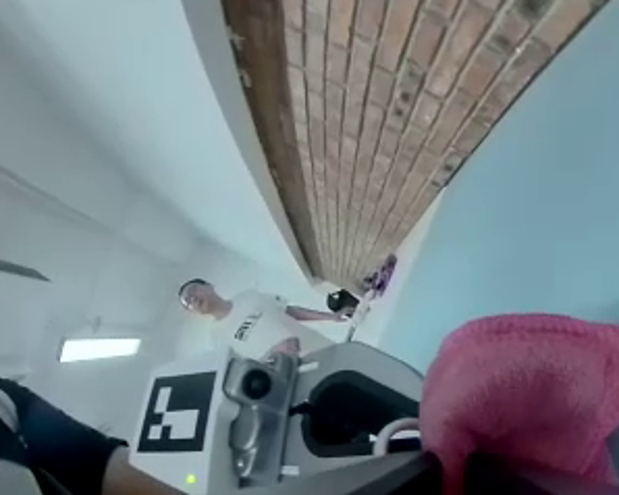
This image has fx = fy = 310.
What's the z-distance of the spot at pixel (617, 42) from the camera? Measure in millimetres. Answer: 187
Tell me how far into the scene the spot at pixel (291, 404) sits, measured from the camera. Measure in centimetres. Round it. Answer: 18
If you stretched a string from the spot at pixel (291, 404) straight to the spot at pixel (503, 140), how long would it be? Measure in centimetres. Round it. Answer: 51
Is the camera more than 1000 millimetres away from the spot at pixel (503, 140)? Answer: Nope.
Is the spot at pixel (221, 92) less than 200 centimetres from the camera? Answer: Yep.
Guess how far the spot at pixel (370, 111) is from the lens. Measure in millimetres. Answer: 787
